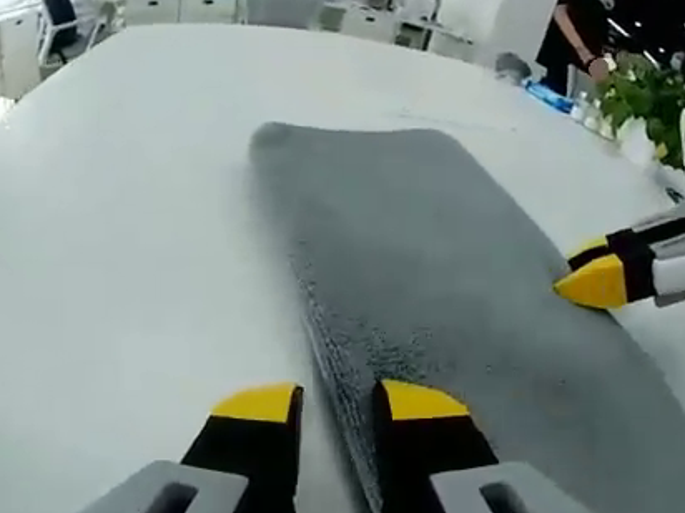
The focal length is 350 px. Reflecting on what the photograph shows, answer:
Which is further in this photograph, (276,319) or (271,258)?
(271,258)

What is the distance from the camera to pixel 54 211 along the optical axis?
161 millimetres

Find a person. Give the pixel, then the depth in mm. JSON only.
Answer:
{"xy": [574, 12], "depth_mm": 1163}

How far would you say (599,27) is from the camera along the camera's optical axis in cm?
112.1

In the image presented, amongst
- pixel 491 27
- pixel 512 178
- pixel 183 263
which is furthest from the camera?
pixel 491 27

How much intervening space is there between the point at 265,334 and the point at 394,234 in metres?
0.079

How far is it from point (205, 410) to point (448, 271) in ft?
0.402

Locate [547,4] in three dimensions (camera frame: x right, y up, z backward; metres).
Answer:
(2.001, 2.411, -2.321)

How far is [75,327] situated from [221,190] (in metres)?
0.125

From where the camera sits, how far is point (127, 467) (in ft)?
0.291

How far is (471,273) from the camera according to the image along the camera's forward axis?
166 millimetres

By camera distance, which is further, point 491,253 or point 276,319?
point 491,253

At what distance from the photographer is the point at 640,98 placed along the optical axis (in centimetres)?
53.1

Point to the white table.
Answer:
[50, 253]

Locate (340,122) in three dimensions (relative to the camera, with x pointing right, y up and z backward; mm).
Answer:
(-3, 131, -328)

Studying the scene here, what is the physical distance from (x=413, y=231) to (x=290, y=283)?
0.222ft

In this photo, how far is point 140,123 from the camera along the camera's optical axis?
0.256 metres

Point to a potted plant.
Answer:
[652,87]

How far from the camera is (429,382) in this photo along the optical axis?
0.405 feet

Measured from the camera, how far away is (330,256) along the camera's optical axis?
0.158m
